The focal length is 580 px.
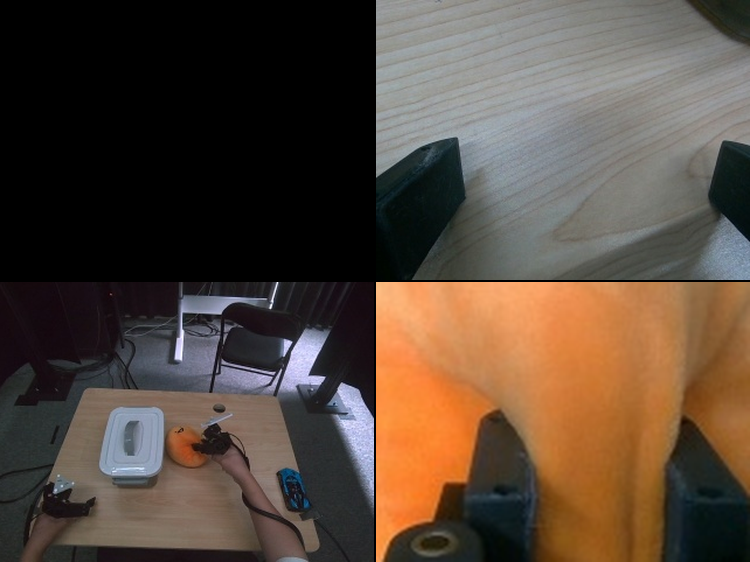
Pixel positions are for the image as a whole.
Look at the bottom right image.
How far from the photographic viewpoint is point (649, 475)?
87mm

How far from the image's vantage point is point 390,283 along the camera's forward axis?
91 mm

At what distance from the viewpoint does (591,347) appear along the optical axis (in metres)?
0.08

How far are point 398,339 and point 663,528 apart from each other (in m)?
0.05

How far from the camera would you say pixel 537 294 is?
0.08 meters

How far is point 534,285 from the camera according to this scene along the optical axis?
0.08 meters

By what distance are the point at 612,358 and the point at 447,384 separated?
30 millimetres

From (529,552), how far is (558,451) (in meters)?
0.01

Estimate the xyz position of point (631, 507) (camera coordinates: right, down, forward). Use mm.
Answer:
(10, 13, 87)

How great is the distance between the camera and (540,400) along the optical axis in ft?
0.27

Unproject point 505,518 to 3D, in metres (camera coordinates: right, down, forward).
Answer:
(-0.008, 0.013, 0.076)

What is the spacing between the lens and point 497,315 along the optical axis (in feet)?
0.27

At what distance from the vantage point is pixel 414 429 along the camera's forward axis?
0.322 feet

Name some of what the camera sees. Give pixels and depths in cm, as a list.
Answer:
- orange plush toy [561,309]: 8.1 cm

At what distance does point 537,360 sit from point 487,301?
0.038ft
